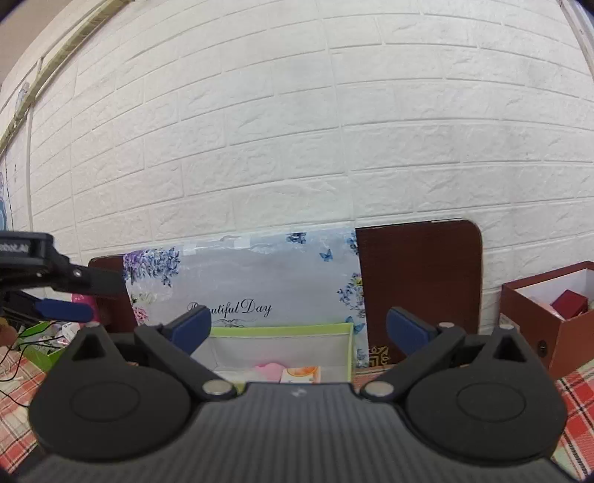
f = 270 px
**Question:** Is the white brick wall at (297, 129) more distant from the camera than 100 cm? Yes or no?
**Answer:** no

**Question:** Can you tell how far the green box at (277, 343) is from the camera, in cm? Use a full sentence.
**Answer:** From the viewpoint of this photo, the green box at (277, 343) is 45.9 cm away.

**Question:** Has the spot at (183, 217) got more than 20 cm of space between it and the camera? Yes or no?
**Answer:** yes

**Question:** The spot at (224, 46) — depth, in cm? Use a full sentence.
**Answer:** The camera sees the spot at (224, 46) at a depth of 43.1 cm.

**Question:** i need the depth for the orange-and-white packet at (301, 375)
(Unit: cm) Use a full sentence.
**Answer:** As far as I can tell, the orange-and-white packet at (301, 375) is 42.1 cm from the camera.

**Question:** From where this photo was taken, how far away is the spot at (484, 142), in cm? Use a full sentence.
**Answer:** Relative to the camera, the spot at (484, 142) sits at a depth of 37.6 cm.

**Question:** If I'm looking through this camera, how far away is the floral board at (244, 279), in cm? Use a full sentence.
**Answer:** The camera is separated from the floral board at (244, 279) by 46.2 cm.

**Question:** quick q: the spot at (261, 110) under 70 cm from the cam? Yes or no?
**Answer:** yes

